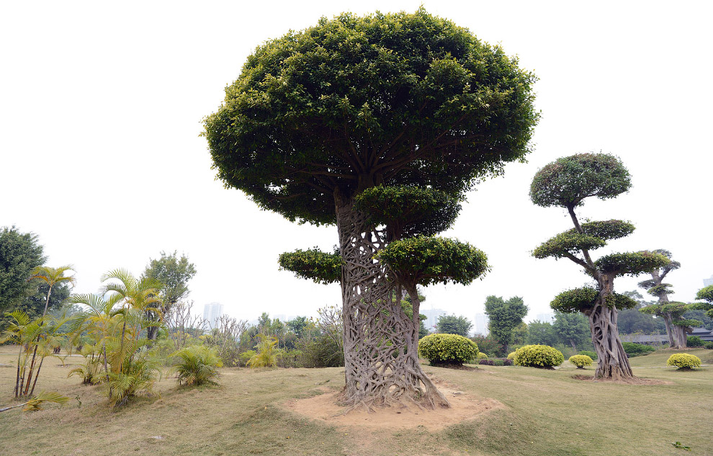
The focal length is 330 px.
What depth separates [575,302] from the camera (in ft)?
43.2

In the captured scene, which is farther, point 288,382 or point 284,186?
point 288,382

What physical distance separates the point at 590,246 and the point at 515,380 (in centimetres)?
615

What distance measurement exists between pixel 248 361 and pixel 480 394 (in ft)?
44.1

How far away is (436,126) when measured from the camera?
693 cm

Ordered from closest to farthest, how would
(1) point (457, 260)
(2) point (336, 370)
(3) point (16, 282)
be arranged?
(1) point (457, 260) < (2) point (336, 370) < (3) point (16, 282)

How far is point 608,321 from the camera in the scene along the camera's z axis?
12.9 metres

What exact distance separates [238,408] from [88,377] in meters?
6.40

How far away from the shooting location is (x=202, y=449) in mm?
5172

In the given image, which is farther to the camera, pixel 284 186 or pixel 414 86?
pixel 284 186

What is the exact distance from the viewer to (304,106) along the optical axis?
656 centimetres

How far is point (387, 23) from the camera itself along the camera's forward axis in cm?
732

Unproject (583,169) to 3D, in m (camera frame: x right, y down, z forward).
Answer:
(9.27, -2.39, 13.36)

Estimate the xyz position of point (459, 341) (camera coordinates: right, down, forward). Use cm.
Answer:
(452, 501, 1438)

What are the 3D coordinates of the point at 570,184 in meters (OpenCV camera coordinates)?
(8.86, -1.79, 13.55)

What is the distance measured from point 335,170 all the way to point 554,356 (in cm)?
1564

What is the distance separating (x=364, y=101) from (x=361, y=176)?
1.98m

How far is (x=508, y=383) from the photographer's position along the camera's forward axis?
34.6 ft

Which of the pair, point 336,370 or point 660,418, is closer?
point 660,418

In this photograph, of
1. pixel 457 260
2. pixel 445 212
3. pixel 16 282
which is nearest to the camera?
pixel 457 260

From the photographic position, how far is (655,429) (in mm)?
6117

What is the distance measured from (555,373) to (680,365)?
292 inches

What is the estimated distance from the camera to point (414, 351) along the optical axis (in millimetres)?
7250
